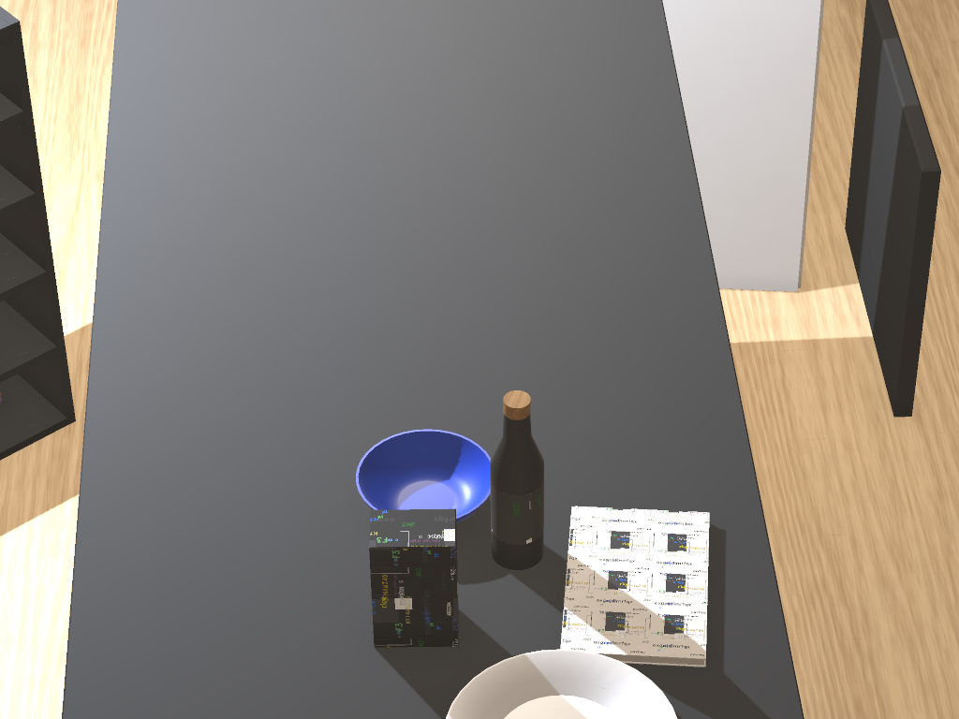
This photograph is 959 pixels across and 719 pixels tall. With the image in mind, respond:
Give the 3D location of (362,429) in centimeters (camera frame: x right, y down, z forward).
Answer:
(-14.0, 8.4, 332.7)

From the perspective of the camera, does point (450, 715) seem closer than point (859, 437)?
Yes

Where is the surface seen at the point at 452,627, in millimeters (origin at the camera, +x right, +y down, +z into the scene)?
(-29, 294, 3030)

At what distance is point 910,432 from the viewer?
465.5cm

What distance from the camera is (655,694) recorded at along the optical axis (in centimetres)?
296.8

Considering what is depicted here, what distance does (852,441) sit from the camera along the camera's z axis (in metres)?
4.639

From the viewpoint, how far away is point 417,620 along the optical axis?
3022mm

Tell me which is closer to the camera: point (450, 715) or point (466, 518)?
point (450, 715)

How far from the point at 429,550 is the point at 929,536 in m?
1.698

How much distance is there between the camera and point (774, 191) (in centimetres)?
480.2

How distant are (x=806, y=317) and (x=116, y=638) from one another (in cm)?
210.6

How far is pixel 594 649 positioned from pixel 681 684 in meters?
0.103

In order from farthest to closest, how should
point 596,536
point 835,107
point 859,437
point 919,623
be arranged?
1. point 835,107
2. point 859,437
3. point 919,623
4. point 596,536

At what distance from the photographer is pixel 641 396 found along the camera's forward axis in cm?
336.8

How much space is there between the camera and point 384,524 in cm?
297.7

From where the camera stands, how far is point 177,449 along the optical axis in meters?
3.303

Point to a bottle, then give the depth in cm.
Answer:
[517, 490], 306.0 cm

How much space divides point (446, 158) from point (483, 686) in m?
0.988

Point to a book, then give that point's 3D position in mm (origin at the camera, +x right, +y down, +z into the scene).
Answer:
(638,585), at (178, 253, 3101)
